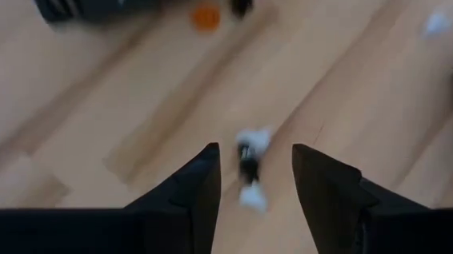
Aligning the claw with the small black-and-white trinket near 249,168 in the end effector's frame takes 0.1 cm left and 6.6 cm down.
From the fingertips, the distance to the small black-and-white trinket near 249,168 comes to 11.7 cm.
